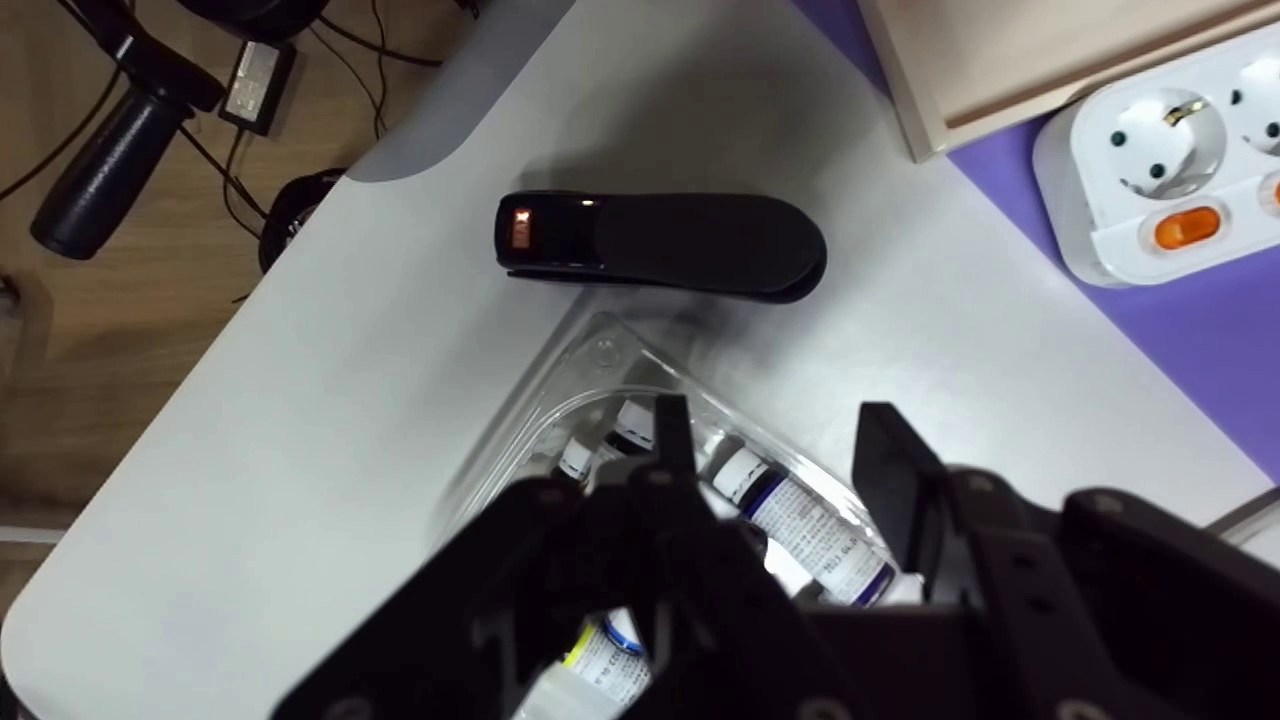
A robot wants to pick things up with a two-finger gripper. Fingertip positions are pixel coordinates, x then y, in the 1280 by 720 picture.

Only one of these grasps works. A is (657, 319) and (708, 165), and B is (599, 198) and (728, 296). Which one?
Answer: A

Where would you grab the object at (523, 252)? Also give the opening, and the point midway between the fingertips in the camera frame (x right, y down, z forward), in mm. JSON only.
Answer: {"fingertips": [[651, 311], [670, 176]], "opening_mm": 56, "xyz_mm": [7, -49, 302]}

